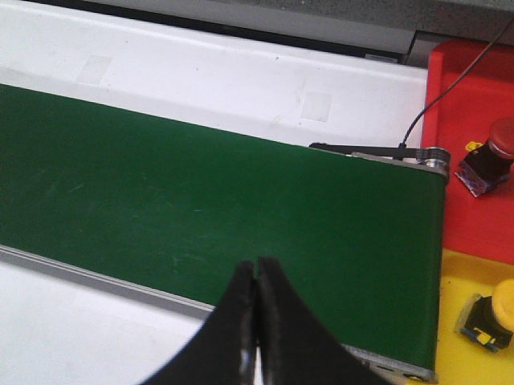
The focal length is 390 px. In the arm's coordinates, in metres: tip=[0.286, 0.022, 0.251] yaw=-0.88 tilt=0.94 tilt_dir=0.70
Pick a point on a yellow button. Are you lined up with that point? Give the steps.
Yellow button: at (503, 290)
Going straight down, the gripper lands at: (270, 373)
Error right in the image: about 0.159 m
Error up in the image: about 0.048 m
Image right, in the arm's axes = (cos(yaw), sin(yaw)) = (cos(-0.88), sin(-0.88)) = (0.637, -0.771)
Image up, in the arm's axes = (-sin(yaw), cos(yaw)) = (0.771, 0.637)
Move = error right * image right + error up * image up = 0.159 * (0.637, -0.771) + 0.048 * (0.771, 0.637) = (0.138, -0.092) m
Target = tip + move = (0.286, 0.022) + (0.138, -0.092) = (0.424, -0.070) m
Length of the move = sqrt(0.138^2 + (-0.092)^2) = 0.166 m
Lined up (within 0.02 m)? 0.166 >= 0.02, so no
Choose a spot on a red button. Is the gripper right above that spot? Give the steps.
Red button: at (502, 128)
Going straight down, the gripper lands at: (270, 373)
Error right in the image: about 0.201 m
Error up in the image: about 0.182 m
Image right, in the arm's axes = (cos(yaw), sin(yaw)) = (cos(-0.88), sin(-0.88)) = (0.637, -0.771)
Image up, in the arm's axes = (-sin(yaw), cos(yaw)) = (0.771, 0.637)
Move = error right * image right + error up * image up = 0.201 * (0.637, -0.771) + 0.182 * (0.771, 0.637) = (0.268, -0.039) m
Target = tip + move = (0.286, 0.022) + (0.268, -0.039) = (0.554, -0.017) m
Length of the move = sqrt(0.268^2 + (-0.039)^2) = 0.271 m
Lined up (within 0.02 m)? 0.271 >= 0.02, so no
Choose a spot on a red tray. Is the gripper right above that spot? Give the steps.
Red tray: at (479, 224)
Going straight down, the gripper lands at: (270, 373)
Error right in the image: about 0.198 m
Error up in the image: about 0.132 m
Image right, in the arm's axes = (cos(yaw), sin(yaw)) = (cos(-0.88), sin(-0.88)) = (0.637, -0.771)
Image up, in the arm's axes = (-sin(yaw), cos(yaw)) = (0.771, 0.637)
Move = error right * image right + error up * image up = 0.198 * (0.637, -0.771) + 0.132 * (0.771, 0.637) = (0.228, -0.069) m
Target = tip + move = (0.286, 0.022) + (0.228, -0.069) = (0.514, -0.047) m
Length of the move = sqrt(0.228^2 + (-0.069)^2) = 0.238 m
Lined up (within 0.02 m)? 0.238 >= 0.02, so no
